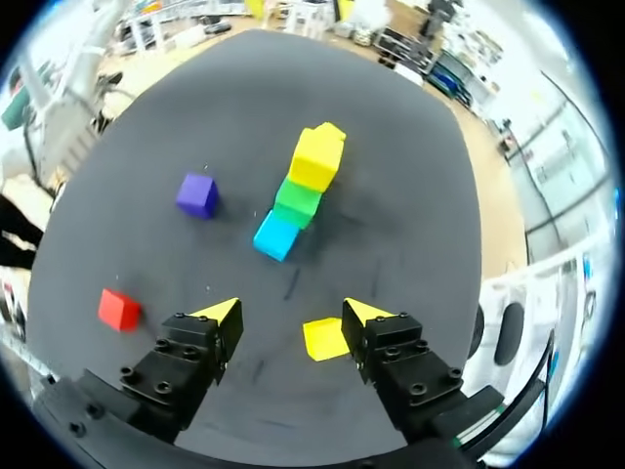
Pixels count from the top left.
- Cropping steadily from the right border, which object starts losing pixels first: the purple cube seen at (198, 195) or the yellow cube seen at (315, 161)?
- The yellow cube.
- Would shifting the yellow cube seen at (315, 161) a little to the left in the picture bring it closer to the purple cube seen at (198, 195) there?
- Yes.
